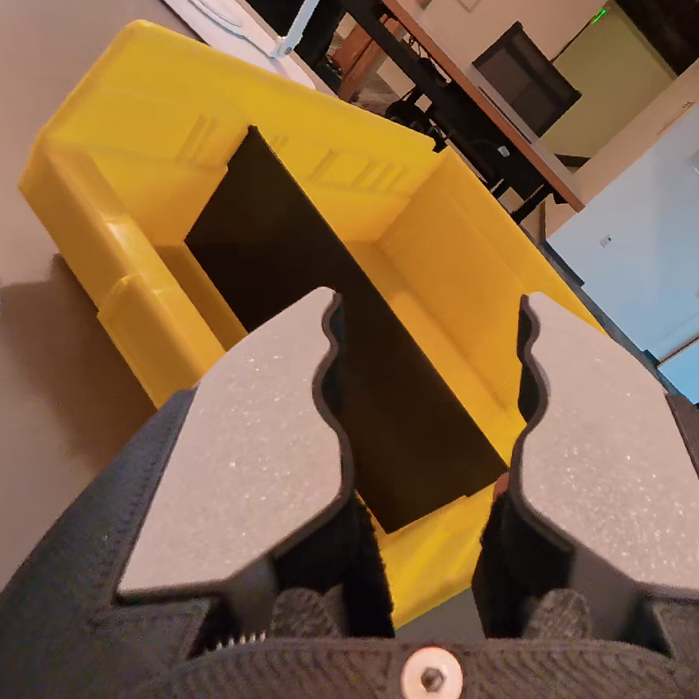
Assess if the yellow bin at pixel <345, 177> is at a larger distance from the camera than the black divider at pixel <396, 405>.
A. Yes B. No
A
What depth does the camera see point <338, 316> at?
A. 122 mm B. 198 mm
A
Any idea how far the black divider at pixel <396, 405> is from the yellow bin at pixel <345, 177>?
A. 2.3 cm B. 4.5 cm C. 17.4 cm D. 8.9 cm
C
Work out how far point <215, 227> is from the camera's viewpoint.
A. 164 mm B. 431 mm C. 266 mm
C
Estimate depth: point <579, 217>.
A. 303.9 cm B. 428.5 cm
B
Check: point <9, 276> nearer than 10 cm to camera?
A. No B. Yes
A
